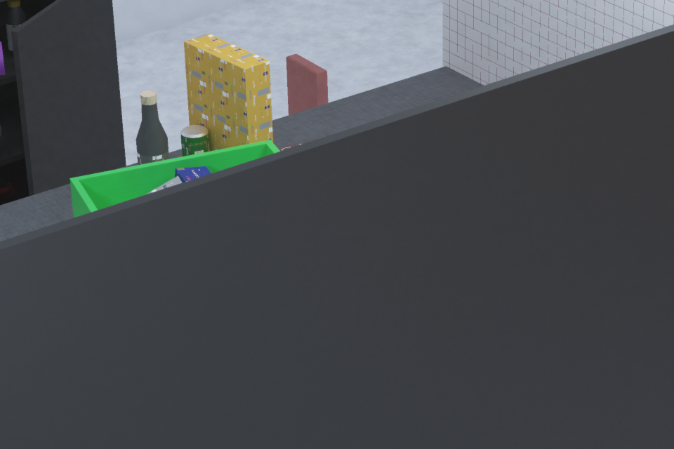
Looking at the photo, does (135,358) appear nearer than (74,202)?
Yes

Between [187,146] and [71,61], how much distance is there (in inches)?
34.29

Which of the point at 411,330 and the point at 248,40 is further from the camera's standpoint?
the point at 248,40

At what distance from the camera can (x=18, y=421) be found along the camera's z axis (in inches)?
106.21

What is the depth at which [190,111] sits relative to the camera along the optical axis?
3.83m

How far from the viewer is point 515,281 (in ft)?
10.40

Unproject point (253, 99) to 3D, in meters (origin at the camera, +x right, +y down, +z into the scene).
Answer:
(-0.155, -0.232, 3.687)

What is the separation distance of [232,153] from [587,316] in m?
0.74

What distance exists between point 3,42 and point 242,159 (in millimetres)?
1345

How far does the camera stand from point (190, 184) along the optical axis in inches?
107.37

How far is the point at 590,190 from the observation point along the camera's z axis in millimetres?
3193

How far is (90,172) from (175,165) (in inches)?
46.25

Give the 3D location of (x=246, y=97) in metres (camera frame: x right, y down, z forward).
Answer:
(-0.167, -0.235, 3.673)

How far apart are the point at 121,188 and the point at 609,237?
0.89 m

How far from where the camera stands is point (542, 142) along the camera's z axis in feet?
10.12

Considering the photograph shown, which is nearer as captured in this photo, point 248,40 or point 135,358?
point 135,358

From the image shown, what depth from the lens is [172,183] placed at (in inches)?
137.74

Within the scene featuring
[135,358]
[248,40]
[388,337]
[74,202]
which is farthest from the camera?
[248,40]

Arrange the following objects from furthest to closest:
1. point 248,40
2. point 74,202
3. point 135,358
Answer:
point 248,40
point 74,202
point 135,358

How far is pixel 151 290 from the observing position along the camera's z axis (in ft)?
9.01

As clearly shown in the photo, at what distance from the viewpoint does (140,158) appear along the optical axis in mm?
3740

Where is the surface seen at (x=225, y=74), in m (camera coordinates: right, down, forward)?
(-0.209, -0.280, 3.701)

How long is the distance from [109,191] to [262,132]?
13.32 inches
